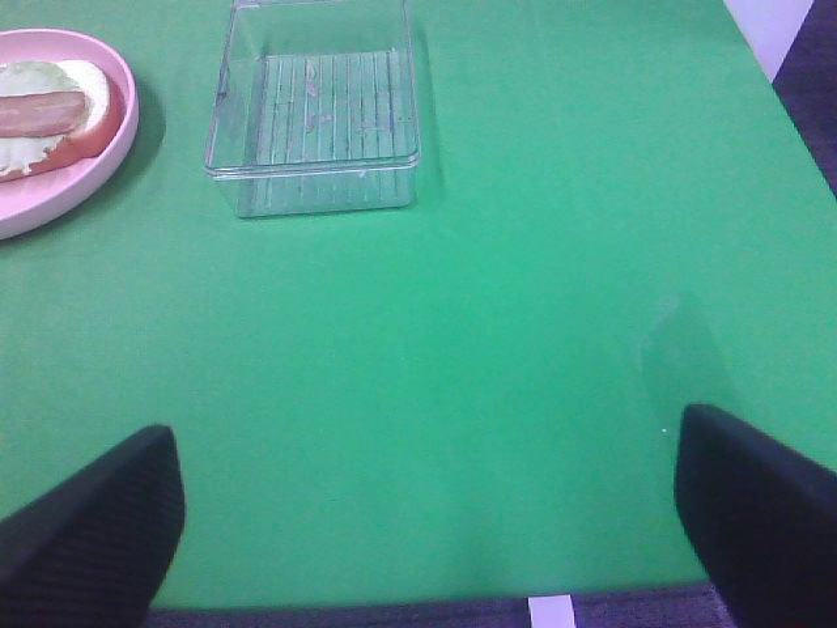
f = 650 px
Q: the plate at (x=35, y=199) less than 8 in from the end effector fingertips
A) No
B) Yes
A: A
